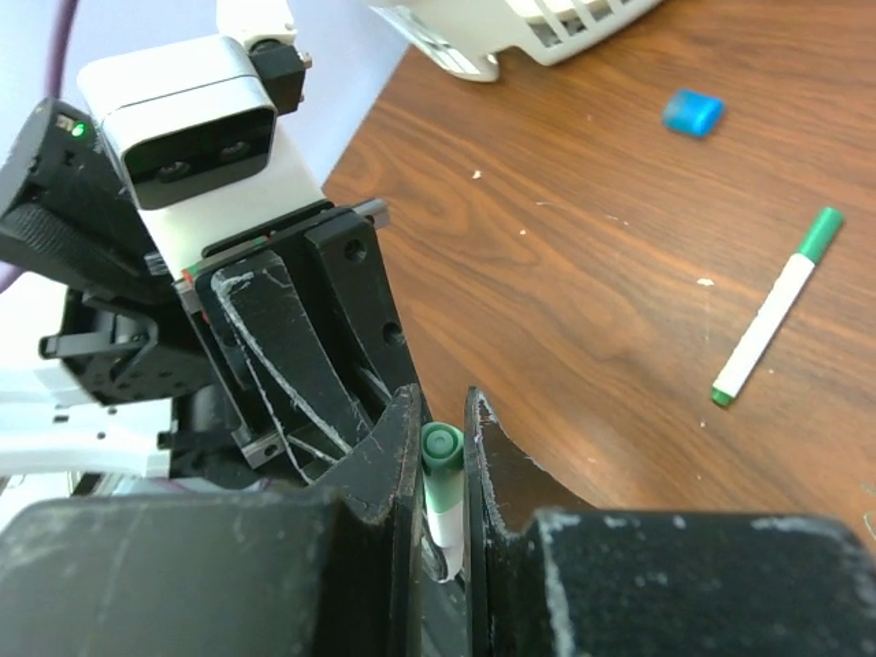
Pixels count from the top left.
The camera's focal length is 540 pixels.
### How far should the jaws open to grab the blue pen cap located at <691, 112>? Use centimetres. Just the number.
3.3

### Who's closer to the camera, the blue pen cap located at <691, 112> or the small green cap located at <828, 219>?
small green cap

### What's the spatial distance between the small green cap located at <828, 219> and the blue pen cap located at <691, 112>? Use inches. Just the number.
4.5

